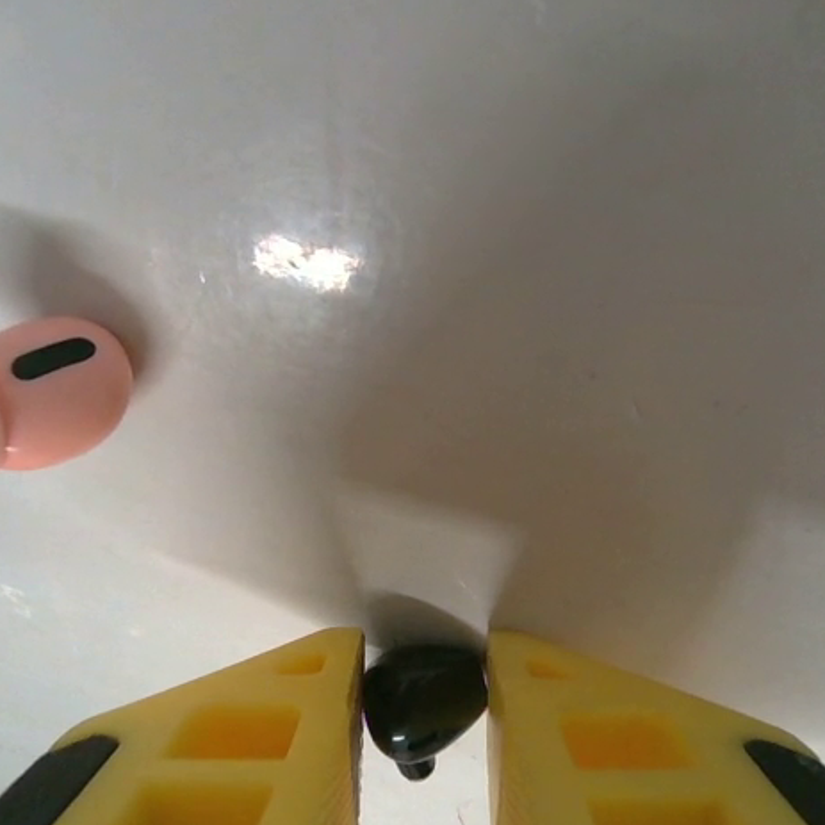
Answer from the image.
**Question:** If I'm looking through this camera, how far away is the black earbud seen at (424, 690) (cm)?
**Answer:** 8.5 centimeters

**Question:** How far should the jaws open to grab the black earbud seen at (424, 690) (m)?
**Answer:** 0.014 meters

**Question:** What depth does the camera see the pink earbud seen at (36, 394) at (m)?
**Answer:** 0.068 meters

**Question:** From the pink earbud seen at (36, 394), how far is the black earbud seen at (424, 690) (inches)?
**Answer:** 2.2 inches

